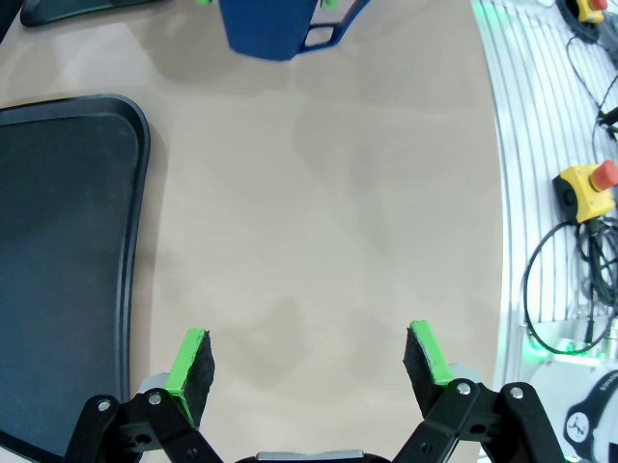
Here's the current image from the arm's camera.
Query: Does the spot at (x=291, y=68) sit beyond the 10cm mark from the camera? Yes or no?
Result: yes
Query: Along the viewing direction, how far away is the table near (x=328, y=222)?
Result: 27.0cm, roughly.
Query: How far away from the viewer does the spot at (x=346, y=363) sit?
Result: Maybe 25.6cm.
